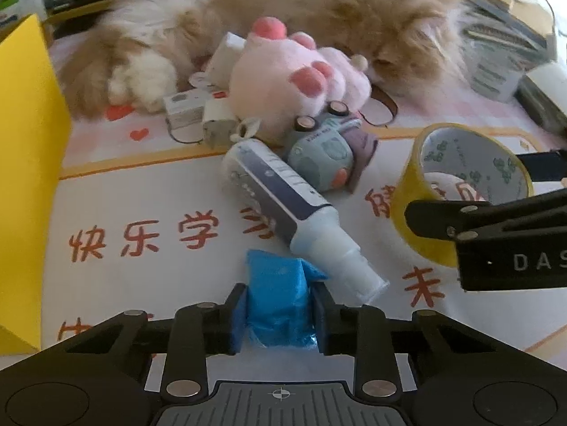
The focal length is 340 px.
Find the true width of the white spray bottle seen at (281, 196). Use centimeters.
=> 3.1 cm.
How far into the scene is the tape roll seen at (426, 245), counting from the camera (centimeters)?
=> 15.6 cm.
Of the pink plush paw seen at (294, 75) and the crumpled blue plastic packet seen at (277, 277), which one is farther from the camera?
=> The pink plush paw.
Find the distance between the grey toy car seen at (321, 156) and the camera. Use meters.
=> 0.190 m.
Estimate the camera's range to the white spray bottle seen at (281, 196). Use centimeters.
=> 17.4 cm.
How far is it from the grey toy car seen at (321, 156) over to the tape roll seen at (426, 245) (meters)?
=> 0.077 m.
